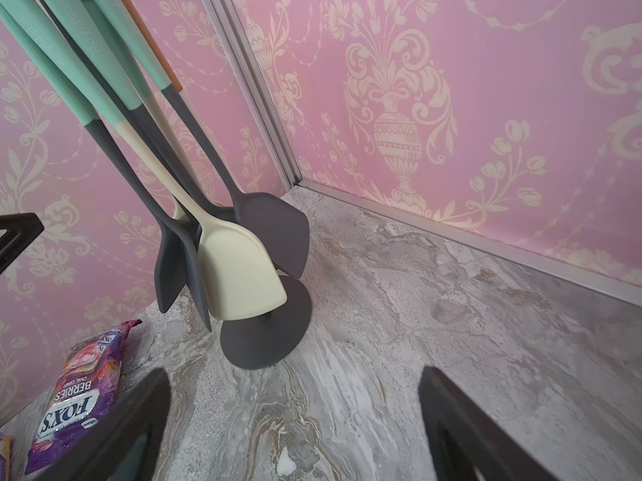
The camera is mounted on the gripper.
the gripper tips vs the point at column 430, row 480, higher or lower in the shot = higher
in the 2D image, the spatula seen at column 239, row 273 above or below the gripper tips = above
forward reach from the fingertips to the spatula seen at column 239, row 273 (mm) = 174
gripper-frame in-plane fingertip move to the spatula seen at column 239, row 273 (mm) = left: 53 and down: 88
